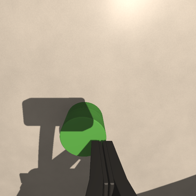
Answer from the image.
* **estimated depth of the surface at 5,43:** 0.10 m.
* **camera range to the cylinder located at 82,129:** 0.09 m.
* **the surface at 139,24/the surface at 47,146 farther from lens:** The surface at 47,146.
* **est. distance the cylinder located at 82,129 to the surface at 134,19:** 0.09 m.
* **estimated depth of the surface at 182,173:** 0.15 m.
